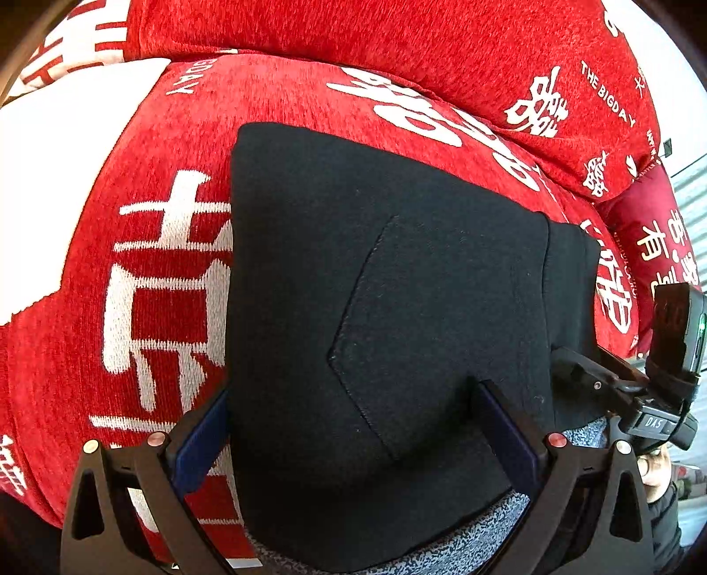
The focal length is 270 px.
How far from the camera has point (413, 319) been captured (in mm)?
109

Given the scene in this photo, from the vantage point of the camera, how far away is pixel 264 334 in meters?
0.096

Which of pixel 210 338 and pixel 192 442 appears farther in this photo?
pixel 210 338

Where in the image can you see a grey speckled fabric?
(464, 544)

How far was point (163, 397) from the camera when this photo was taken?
9.5 cm

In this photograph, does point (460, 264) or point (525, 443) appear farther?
point (460, 264)

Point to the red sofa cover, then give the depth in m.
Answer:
(155, 274), 0.107 m

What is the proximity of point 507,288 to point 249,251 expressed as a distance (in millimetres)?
125

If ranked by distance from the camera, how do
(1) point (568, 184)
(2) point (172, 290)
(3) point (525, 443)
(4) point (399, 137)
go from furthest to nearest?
1. (1) point (568, 184)
2. (4) point (399, 137)
3. (2) point (172, 290)
4. (3) point (525, 443)

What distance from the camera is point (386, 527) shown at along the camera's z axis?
0.087m

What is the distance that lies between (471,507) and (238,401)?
117mm

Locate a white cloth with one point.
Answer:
[53,177]

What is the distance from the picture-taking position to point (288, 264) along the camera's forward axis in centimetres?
10.1

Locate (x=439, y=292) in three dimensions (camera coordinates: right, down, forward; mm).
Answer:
(36, -3, 115)

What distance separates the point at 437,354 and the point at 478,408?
1.18 inches

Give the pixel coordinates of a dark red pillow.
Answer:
(654, 230)

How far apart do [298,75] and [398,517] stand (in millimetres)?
389

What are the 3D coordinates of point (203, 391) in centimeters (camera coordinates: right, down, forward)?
(-6.8, 4.0, 10.3)

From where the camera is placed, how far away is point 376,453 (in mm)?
95

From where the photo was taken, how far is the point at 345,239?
0.106 m

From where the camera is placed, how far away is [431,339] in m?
0.110
